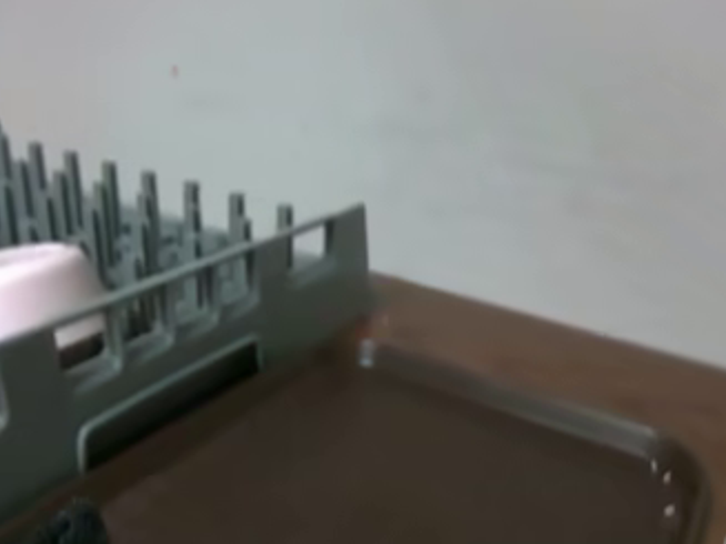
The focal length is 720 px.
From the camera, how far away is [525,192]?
0.636 metres

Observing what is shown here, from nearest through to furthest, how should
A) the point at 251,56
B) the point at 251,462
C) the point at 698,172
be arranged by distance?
1. the point at 251,462
2. the point at 698,172
3. the point at 251,56

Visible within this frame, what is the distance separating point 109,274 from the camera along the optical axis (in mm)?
663

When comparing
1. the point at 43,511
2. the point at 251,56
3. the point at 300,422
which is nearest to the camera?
the point at 43,511

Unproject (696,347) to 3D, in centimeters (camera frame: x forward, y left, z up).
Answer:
(58.5, -28.5, -6.4)

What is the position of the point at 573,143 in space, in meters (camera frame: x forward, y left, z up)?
(0.600, -0.180, 0.110)

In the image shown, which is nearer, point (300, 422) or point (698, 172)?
point (300, 422)

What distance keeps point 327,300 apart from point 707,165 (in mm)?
323

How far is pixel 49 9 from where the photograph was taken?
0.917 m

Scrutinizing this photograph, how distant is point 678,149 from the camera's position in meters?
0.554

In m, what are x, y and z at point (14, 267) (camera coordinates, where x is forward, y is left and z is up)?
(0.418, 0.187, 0.002)

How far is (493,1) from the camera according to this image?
0.609 meters

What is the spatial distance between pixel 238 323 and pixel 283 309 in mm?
49

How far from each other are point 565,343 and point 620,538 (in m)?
0.250

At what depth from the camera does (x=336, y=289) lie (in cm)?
60.2

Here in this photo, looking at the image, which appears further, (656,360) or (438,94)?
(438,94)

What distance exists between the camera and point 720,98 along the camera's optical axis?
52.8 centimetres

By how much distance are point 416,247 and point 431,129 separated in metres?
0.117

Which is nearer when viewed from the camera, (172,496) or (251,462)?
(172,496)

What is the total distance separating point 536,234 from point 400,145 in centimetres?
15.7

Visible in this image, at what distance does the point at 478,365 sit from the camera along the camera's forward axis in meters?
0.566

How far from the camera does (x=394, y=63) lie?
2.222 ft

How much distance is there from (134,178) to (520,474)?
0.650 m
